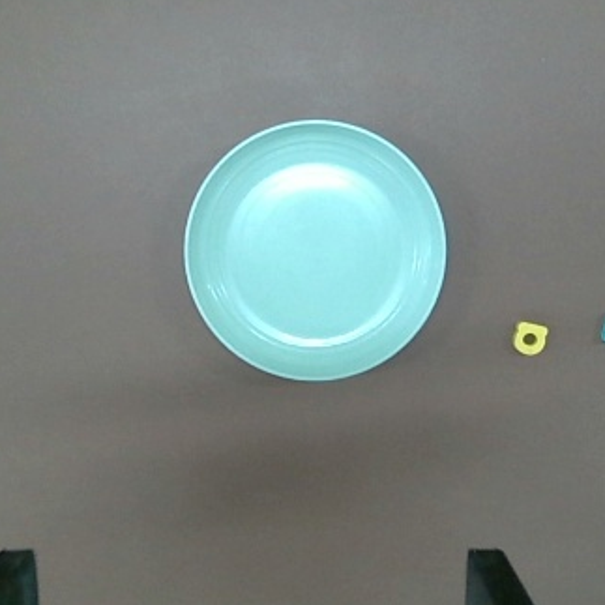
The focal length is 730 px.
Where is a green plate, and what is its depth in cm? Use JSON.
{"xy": [317, 246], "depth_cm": 56.4}
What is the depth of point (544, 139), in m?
0.562
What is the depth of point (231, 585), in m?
0.604
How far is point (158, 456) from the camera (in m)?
0.591
